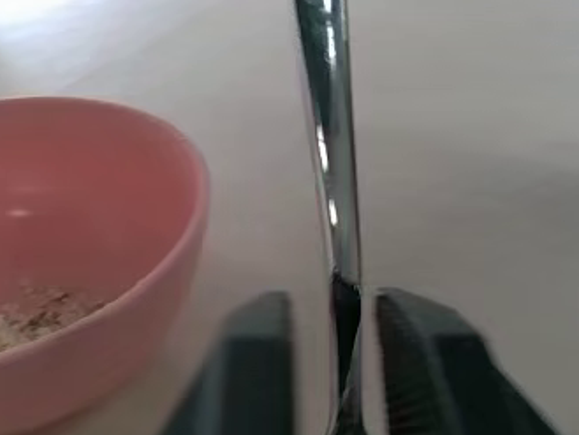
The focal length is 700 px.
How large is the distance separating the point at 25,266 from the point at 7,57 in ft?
0.713

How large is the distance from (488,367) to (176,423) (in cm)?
3.3

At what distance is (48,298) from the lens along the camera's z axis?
22.5 cm

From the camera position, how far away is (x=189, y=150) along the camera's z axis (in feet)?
0.678

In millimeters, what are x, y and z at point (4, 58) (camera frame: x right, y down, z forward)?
(-166, -92, 403)

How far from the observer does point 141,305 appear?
162 mm

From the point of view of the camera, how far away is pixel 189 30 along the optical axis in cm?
42.5

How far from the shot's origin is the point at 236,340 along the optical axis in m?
0.080

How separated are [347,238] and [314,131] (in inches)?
0.61

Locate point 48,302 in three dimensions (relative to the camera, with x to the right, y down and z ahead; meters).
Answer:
(-0.079, 0.028, 0.224)

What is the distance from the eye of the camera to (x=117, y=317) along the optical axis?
0.514 feet

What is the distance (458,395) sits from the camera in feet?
0.232

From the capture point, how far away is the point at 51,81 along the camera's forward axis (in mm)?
374

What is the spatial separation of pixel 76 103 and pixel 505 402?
7.93 inches

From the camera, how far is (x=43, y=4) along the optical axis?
0.472 metres

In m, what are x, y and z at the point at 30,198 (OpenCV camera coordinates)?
(-0.090, -0.007, 0.239)
